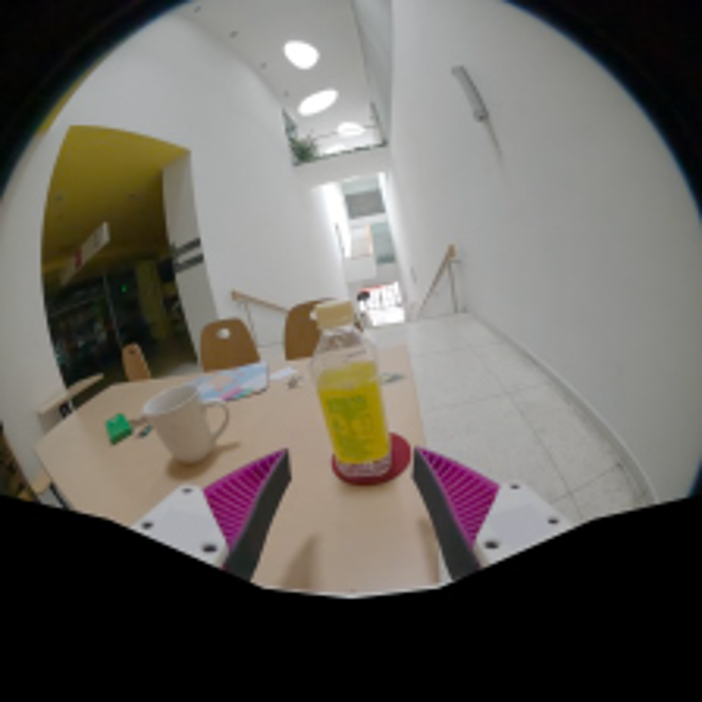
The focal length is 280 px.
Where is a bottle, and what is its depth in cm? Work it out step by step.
Location: (346, 365)
Edges: (319, 394), (377, 384)
Span in the image = √((377 − 319)² + (394 − 384)²) = 59 px
Physical span ≈ 5.2 cm
Distance = focal length × physical span / span in the image = 280 × 5.2 / 59 = 24.7 cm
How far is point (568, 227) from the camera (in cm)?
123.5
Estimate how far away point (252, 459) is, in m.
0.33
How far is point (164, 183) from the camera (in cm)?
276.6
